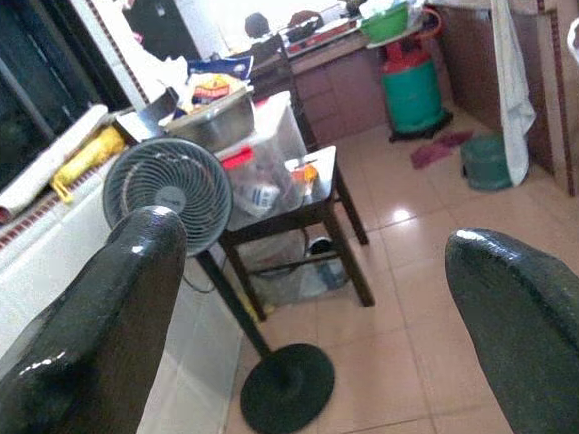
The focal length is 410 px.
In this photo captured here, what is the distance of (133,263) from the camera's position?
0.239 ft

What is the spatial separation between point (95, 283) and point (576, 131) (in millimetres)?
1468

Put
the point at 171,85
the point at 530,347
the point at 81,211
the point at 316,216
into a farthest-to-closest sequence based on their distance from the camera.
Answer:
1. the point at 171,85
2. the point at 316,216
3. the point at 81,211
4. the point at 530,347

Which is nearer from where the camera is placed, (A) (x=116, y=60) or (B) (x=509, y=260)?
(B) (x=509, y=260)

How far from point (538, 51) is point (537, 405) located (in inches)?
55.90

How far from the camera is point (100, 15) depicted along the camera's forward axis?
4.021 ft

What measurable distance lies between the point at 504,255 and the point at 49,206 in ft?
3.015

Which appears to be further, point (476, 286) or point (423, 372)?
point (423, 372)

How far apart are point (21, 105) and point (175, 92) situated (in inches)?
21.82

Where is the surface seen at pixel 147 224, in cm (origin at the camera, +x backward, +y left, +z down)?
(-8.8, 3.0, 0.2)

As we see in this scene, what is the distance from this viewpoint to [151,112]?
1.222 meters

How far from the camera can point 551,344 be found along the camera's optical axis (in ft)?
0.216

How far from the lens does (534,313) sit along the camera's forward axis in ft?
0.226

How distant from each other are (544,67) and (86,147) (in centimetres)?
129.5

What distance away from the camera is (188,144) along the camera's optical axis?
2.598 ft

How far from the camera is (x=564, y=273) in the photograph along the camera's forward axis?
0.070 m

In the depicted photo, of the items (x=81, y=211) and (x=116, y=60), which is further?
(x=116, y=60)

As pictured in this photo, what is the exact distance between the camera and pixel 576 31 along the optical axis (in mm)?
973

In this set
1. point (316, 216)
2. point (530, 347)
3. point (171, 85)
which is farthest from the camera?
point (171, 85)

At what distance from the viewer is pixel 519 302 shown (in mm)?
72

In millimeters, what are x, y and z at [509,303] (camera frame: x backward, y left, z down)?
(-76, -41, 16)

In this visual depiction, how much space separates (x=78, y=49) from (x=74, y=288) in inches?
54.78

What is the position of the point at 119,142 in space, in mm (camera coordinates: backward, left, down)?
(-1089, 453, -199)
